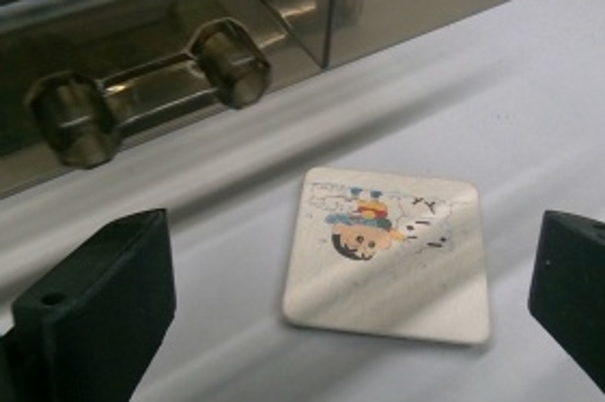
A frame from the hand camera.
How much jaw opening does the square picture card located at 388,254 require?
5.8 cm
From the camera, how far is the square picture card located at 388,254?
14.0 cm
